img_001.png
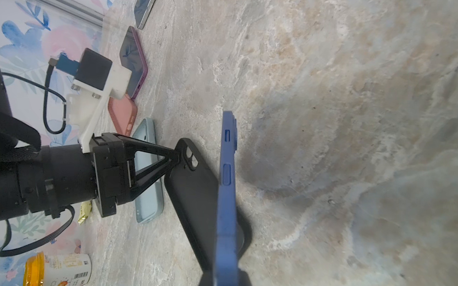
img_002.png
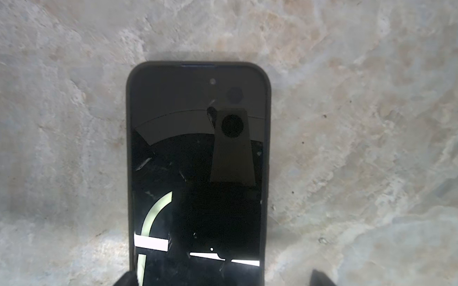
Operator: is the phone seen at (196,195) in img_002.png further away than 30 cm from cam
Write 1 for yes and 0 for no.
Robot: 0
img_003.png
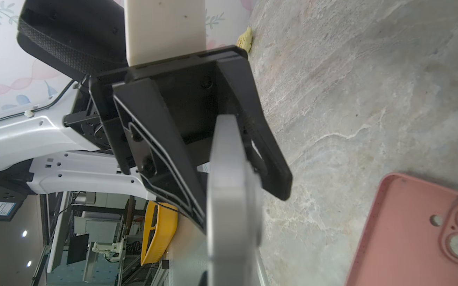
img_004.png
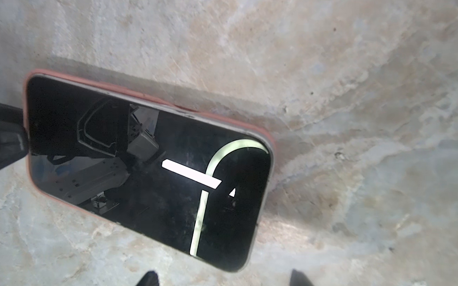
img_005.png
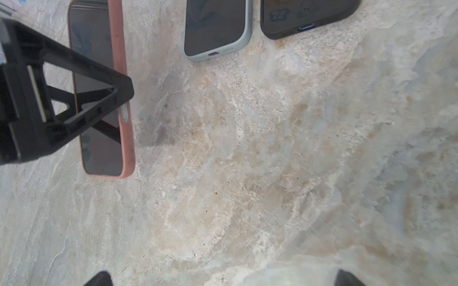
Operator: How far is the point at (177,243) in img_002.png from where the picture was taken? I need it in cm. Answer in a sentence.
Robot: That's 13.1 cm.
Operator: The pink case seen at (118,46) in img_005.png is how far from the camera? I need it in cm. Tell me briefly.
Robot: 18.2 cm or so.
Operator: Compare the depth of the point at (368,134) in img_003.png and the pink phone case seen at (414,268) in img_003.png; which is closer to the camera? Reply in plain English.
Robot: Looks like the pink phone case seen at (414,268) in img_003.png.
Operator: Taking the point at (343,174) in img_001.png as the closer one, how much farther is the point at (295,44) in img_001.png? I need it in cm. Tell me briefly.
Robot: by 4.2 cm
